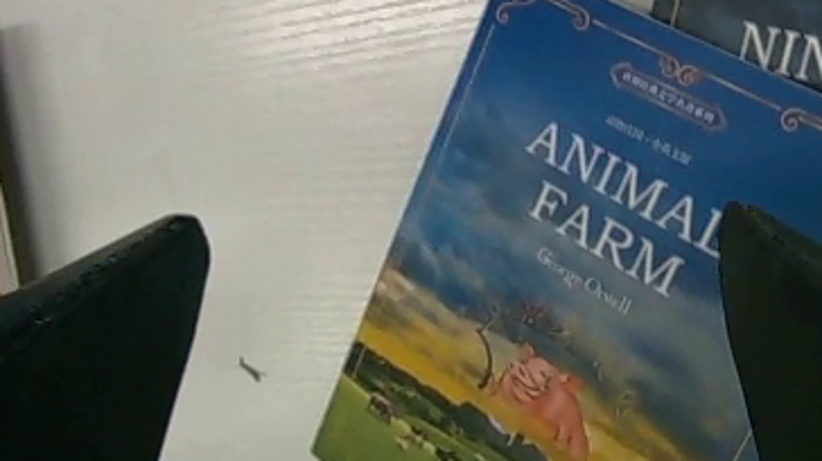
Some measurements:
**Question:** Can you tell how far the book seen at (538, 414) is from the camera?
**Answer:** It's roughly 29.9 cm from the lens.

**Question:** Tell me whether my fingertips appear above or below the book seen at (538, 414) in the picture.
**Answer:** The fingertips appear above the book seen at (538, 414) in the picture.

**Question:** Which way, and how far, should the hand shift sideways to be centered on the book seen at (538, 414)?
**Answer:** Roughly 2.2 cm to the right for the book seen at (538, 414).

